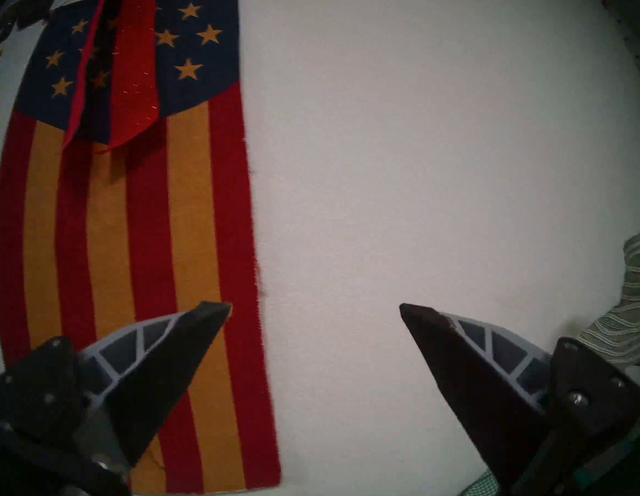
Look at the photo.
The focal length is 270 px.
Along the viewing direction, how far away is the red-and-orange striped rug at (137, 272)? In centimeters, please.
28.1
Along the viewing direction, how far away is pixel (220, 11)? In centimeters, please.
32.3
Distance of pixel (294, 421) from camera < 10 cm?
No.
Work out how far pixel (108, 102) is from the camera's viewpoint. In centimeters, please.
27.4
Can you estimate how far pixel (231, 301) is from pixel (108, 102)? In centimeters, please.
29.0
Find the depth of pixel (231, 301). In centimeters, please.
30.2
